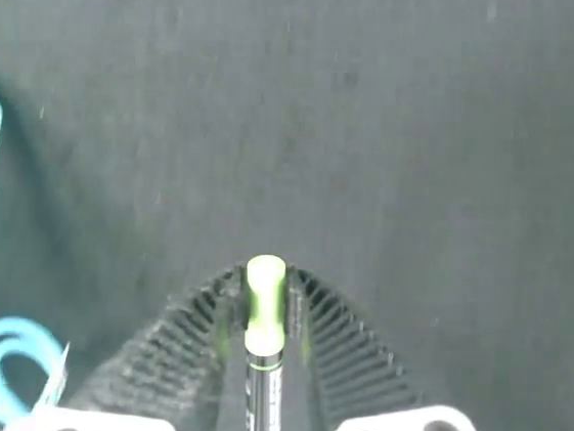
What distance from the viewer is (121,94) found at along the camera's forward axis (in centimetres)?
24.2

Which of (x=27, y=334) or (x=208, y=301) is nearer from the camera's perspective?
(x=208, y=301)

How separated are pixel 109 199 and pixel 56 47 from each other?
0.264 ft

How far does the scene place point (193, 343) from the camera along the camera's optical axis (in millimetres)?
96

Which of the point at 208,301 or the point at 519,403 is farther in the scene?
the point at 519,403

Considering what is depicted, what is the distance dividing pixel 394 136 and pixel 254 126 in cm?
7.4

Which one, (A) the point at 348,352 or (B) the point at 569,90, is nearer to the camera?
(A) the point at 348,352

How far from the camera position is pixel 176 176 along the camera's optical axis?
0.816ft

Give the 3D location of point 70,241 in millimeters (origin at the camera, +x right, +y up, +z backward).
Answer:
(-119, -14, -256)

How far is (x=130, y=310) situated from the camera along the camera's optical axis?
26.2 cm

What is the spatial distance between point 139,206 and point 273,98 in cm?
9.2

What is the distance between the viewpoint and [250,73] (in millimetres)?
239

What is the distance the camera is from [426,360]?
0.26m

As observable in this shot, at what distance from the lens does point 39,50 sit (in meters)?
0.24

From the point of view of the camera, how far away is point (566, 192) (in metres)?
0.24

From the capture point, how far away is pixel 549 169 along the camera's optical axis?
0.799 ft

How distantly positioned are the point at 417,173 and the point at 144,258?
0.15 meters

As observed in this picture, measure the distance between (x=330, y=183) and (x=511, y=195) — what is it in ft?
0.31

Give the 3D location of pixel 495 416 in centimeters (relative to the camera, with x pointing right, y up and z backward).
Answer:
(12.1, -11.7, -27.0)

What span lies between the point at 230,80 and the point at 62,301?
15.4 cm

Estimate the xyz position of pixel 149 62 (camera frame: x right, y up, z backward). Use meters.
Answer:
(-0.070, 0.078, -0.238)
